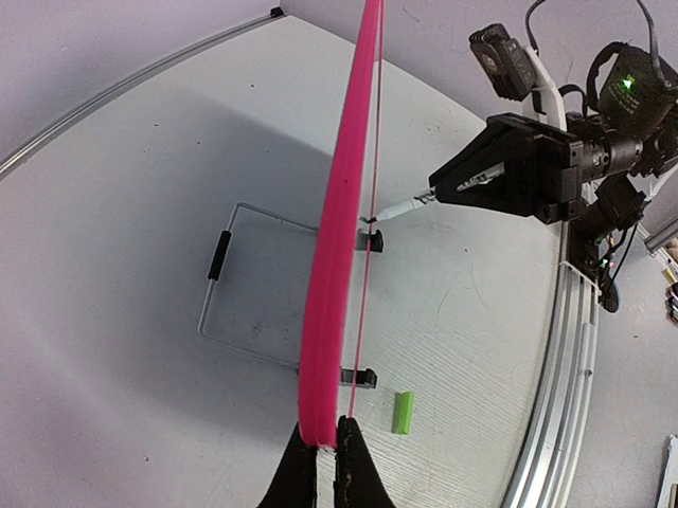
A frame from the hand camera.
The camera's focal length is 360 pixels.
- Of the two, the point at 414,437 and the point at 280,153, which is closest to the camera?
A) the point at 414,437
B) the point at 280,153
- A) the point at 414,437
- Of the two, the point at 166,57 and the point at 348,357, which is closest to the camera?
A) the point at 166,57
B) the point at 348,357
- B) the point at 348,357
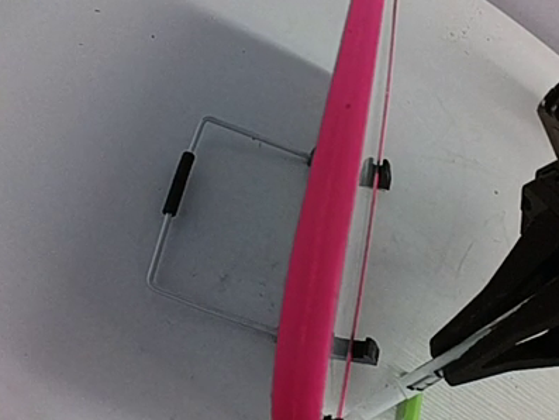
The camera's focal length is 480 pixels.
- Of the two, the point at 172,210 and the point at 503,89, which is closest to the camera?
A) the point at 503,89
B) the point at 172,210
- B) the point at 172,210
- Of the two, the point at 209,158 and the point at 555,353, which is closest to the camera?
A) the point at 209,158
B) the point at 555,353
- B) the point at 555,353
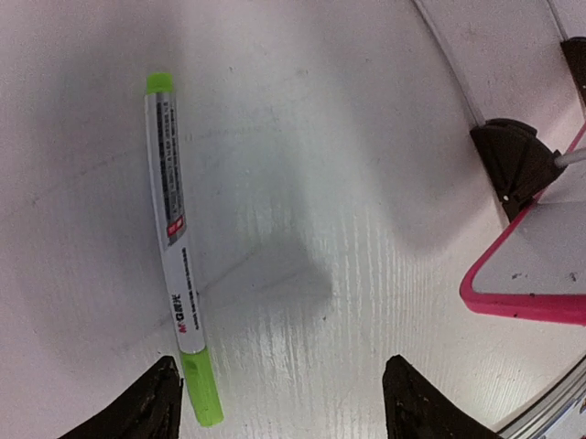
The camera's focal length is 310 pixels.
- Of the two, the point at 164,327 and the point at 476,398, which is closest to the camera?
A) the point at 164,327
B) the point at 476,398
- A) the point at 164,327
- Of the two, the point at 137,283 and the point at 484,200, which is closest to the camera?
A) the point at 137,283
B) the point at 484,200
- A) the point at 137,283
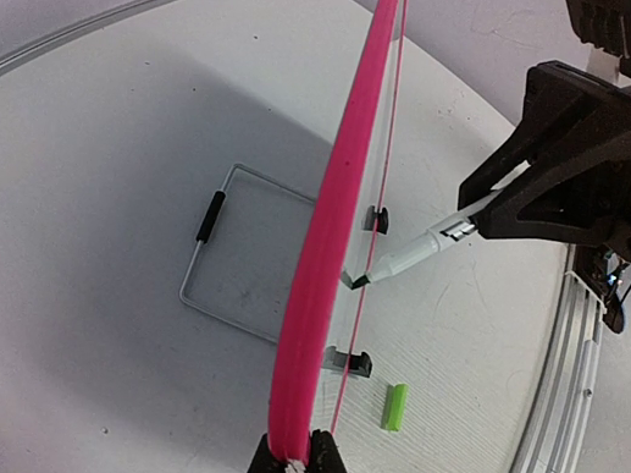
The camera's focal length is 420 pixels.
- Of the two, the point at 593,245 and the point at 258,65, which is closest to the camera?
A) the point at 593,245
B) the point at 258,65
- A) the point at 593,245
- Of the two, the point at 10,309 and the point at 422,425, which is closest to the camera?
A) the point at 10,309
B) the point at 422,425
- A) the point at 10,309
